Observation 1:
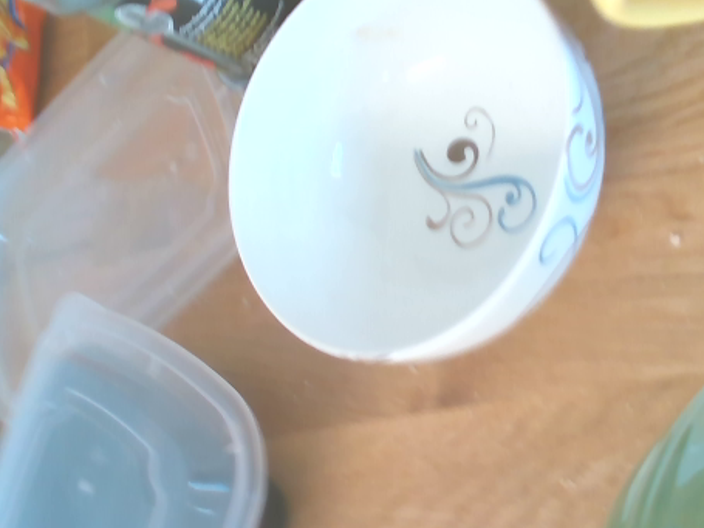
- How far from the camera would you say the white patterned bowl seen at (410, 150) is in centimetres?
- The white patterned bowl seen at (410, 150) lies at roughly 37 cm from the camera.
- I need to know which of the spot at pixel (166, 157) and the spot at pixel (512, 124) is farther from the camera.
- Of the spot at pixel (166, 157) and the spot at pixel (512, 124), the camera is farther from the spot at pixel (166, 157).
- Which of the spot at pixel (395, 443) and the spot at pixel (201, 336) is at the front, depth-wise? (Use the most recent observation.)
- Looking at the spot at pixel (395, 443) and the spot at pixel (201, 336), what sits nearer the lens is the spot at pixel (395, 443).
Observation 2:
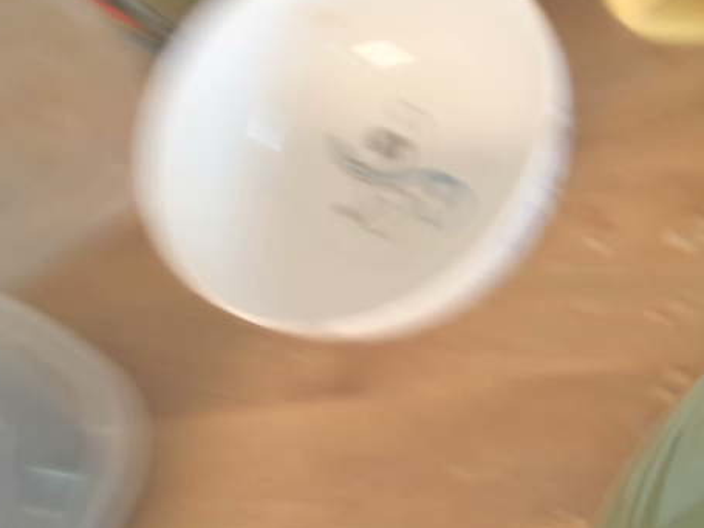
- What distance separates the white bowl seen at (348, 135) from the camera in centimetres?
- From the lens, the white bowl seen at (348, 135) is about 35 cm away.
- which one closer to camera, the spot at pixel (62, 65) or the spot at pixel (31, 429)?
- Of the spot at pixel (62, 65) and the spot at pixel (31, 429), the lower depth value goes to the spot at pixel (31, 429).
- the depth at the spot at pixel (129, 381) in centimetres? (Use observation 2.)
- The depth of the spot at pixel (129, 381) is 37 cm.
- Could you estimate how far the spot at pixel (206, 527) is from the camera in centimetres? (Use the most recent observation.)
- Measured from the camera, the spot at pixel (206, 527) is 34 cm away.
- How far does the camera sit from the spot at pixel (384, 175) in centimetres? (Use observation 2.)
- The depth of the spot at pixel (384, 175) is 35 cm.
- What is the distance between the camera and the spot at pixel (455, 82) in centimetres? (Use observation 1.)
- Seen from the camera, the spot at pixel (455, 82) lies at a depth of 35 cm.
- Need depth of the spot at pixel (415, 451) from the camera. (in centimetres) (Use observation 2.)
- Measured from the camera, the spot at pixel (415, 451) is 32 cm away.
